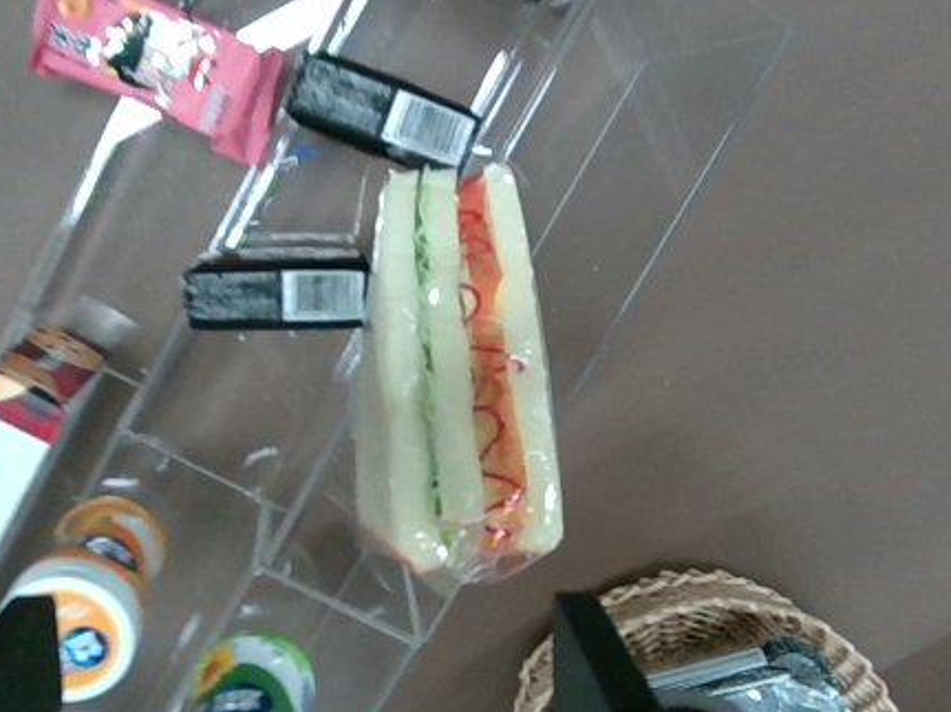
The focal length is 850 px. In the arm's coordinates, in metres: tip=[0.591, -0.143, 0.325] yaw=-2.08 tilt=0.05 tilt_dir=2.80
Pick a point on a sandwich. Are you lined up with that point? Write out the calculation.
Sandwich: at (457, 378)
Spot straight below the gripper: (347, 301)
Error right in the image ≈ 0.038 m
Error up in the image ≈ 0.011 m (measured in the arm's xy plane; from this camera angle, the point appears below the landing spot)
Image right, in the arm's axes = (cos(yaw), sin(yaw)) = (cos(-2.08), sin(-2.08)) = (-0.487, -0.873)
Image up, in the arm's axes = (-sin(yaw), cos(yaw)) = (0.873, -0.487)
Move = error right × image right + error up × image up = 0.038 × (-0.487, -0.873) + 0.011 × (0.873, -0.487) = (-0.009, -0.039) m
Target = tip + move = (0.591, -0.143) + (-0.009, -0.039) = (0.582, -0.182) m
Length of the move = √((-0.009)² + (-0.039)²) = 0.040 m
Lined up (within 0.02 m)? 0.040 ≥ 0.02, so no
